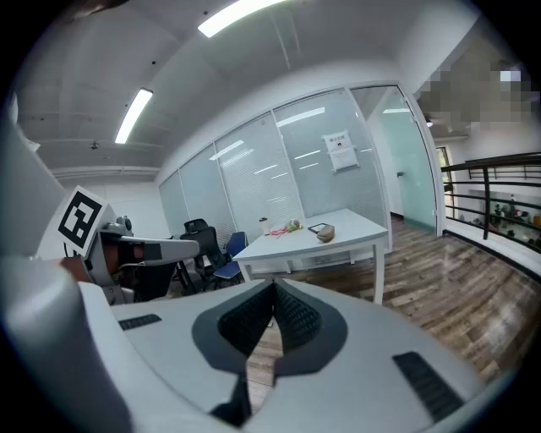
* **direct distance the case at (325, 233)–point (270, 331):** 3 ft
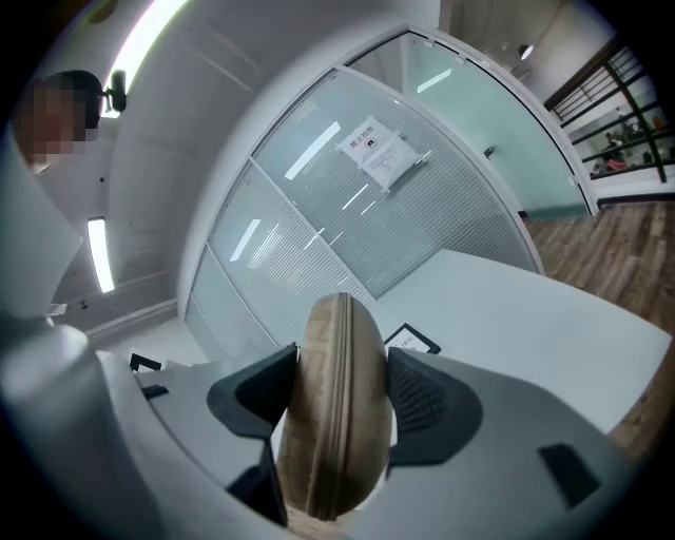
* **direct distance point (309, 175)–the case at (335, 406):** 4 ft
